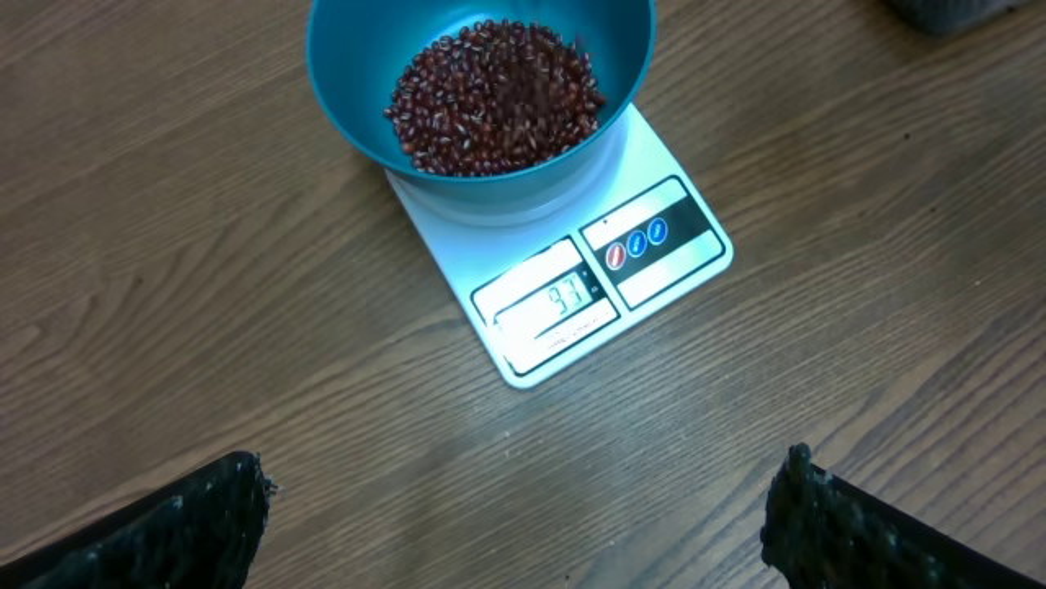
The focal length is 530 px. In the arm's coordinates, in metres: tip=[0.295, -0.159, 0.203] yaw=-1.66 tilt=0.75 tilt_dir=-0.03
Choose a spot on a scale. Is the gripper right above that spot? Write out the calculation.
Scale: at (567, 267)
Where the gripper would land: (543, 464)
Error right in the picture ≈ 0.014 m
Error up in the picture ≈ 0.108 m
Picture right, in the arm's axes = (cos(yaw), sin(yaw)) = (cos(-1.66), sin(-1.66)) = (-0.089, -0.996)
Picture up, in the arm's axes = (-sin(yaw), cos(yaw)) = (0.996, -0.089)
Move = error right × picture right + error up × picture up = 0.014 × (-0.089, -0.996) + 0.108 × (0.996, -0.089) = (0.106, -0.024) m
Target = tip + move = (0.295, -0.159) + (0.106, -0.024) = (0.401, -0.183) m
Distance to move = √(0.106² + (-0.024)²) = 0.109 m
Lined up (within 0.02 m)? 0.109 ≥ 0.02, so no
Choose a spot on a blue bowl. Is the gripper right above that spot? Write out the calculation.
Blue bowl: at (368, 35)
Where the gripper would land: (543, 464)
Error right in the picture ≈ -0.093 m
Error up in the picture ≈ 0.226 m
Picture right, in the arm's axes = (cos(yaw), sin(yaw)) = (cos(-1.66), sin(-1.66)) = (-0.089, -0.996)
Picture up, in the arm's axes = (-sin(yaw), cos(yaw)) = (0.996, -0.089)
Move = error right × picture right + error up × picture up = -0.093 × (-0.089, -0.996) + 0.226 × (0.996, -0.089) = (0.233, 0.073) m
Target = tip + move = (0.295, -0.159) + (0.233, 0.073) = (0.528, -0.086) m
Distance to move = √(0.233² + 0.073²) = 0.244 m
Lined up (within 0.02 m)? 0.244 ≥ 0.02, so no
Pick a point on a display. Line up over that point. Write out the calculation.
Display: at (561, 300)
Where the gripper would land: (543, 464)
Error right in the picture ≈ 0.011 m
Error up in the picture ≈ 0.089 m
Picture right, in the arm's axes = (cos(yaw), sin(yaw)) = (cos(-1.66), sin(-1.66)) = (-0.089, -0.996)
Picture up, in the arm's axes = (-sin(yaw), cos(yaw)) = (0.996, -0.089)
Move = error right × picture right + error up × picture up = 0.011 × (-0.089, -0.996) + 0.089 × (0.996, -0.089) = (0.088, -0.019) m
Target = tip + move = (0.295, -0.159) + (0.088, -0.019) = (0.383, -0.178) m
Distance to move = √(0.088² + (-0.019)²) = 0.090 m
Lined up already (within 0.02 m)? 0.090 ≥ 0.02, so no
